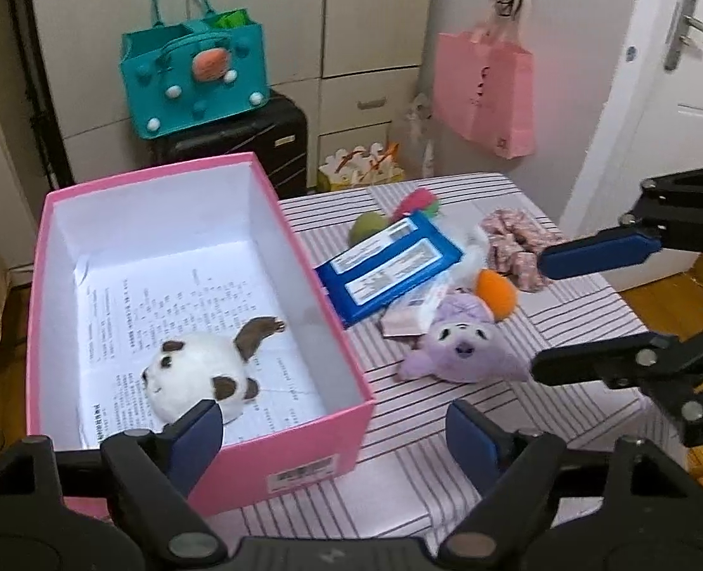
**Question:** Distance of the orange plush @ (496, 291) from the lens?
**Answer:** About 438 mm

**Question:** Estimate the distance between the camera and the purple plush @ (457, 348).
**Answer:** About 389 mm

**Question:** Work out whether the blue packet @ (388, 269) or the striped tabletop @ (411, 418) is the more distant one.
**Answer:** The blue packet

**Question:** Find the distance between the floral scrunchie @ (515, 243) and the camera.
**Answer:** About 497 mm

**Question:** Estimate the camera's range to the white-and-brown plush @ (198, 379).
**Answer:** About 302 mm

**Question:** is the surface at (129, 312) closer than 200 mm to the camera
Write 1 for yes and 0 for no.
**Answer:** 0

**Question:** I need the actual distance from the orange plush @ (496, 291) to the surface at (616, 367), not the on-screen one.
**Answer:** About 291 mm

